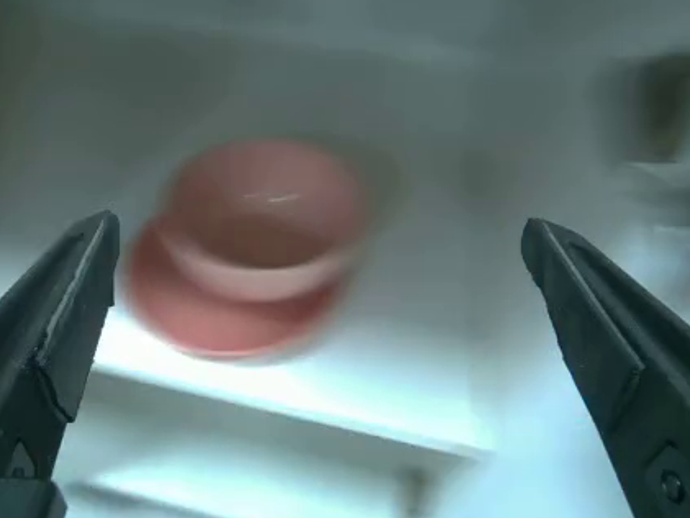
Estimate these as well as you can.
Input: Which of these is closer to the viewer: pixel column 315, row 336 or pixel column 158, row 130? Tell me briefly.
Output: Pixel column 315, row 336 is closer to the camera.
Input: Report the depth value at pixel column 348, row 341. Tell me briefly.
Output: Pixel column 348, row 341 sits about 17 in away.
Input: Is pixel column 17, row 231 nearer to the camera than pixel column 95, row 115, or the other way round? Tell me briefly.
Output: It's pixel column 17, row 231.
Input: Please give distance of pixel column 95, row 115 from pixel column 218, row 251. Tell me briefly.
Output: It comes to 10 in.
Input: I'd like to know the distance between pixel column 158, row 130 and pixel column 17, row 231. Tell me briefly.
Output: Best guess: 7 in.
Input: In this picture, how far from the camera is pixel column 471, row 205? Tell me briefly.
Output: Looks like 22 in.
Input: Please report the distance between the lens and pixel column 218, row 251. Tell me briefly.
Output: 17 in, roughly.
